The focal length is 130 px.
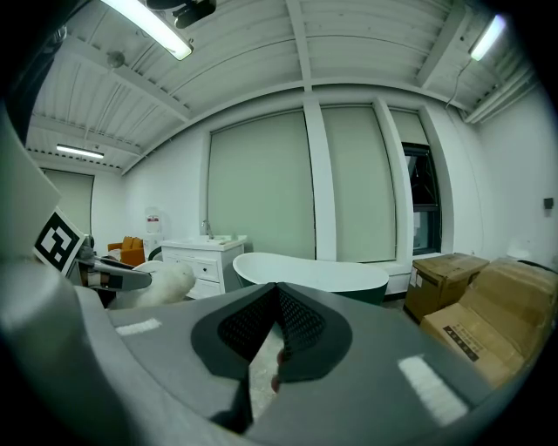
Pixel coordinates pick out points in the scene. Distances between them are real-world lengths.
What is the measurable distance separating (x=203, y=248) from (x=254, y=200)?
2.748 ft

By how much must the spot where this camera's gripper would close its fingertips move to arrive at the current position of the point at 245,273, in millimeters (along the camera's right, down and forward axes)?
(-254, 390, 918)

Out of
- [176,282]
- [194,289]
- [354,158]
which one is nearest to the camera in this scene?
[176,282]

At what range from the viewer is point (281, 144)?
1.557m

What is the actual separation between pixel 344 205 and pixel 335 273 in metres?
0.744

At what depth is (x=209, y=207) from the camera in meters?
1.830

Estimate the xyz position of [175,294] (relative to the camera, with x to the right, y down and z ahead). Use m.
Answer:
(-0.162, 0.120, 0.164)

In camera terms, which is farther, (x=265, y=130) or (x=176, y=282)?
(x=265, y=130)

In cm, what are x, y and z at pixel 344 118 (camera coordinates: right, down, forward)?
(86.8, -130.2, 134.1)

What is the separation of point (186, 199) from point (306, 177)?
68.93 inches

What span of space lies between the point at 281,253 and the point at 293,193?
0.725 meters

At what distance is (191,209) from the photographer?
1731mm

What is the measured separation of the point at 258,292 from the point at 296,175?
1.559 metres

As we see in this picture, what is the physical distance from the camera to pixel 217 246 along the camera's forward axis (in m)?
1.068

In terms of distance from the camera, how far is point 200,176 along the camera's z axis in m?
1.717

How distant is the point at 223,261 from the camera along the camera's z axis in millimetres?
1098

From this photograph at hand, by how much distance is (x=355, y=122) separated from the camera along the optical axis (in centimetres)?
131.0

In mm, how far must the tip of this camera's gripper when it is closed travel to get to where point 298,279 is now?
1304

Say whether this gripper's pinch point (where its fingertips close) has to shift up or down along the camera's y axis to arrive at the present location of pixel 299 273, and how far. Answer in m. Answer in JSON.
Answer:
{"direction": "down", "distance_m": 0.497}

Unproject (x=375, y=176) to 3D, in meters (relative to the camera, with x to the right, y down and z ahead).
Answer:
(1.137, -0.507, 1.285)

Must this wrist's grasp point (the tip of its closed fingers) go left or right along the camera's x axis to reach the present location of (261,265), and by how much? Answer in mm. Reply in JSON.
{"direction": "left", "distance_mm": 154}

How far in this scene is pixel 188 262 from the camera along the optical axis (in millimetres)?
1151

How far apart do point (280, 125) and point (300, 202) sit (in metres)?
1.104

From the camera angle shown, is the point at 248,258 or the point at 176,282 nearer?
the point at 176,282

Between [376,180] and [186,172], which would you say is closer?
[376,180]

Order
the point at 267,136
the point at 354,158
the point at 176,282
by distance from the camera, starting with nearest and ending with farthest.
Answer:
1. the point at 176,282
2. the point at 354,158
3. the point at 267,136

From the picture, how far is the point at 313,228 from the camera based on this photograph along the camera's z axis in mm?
1476
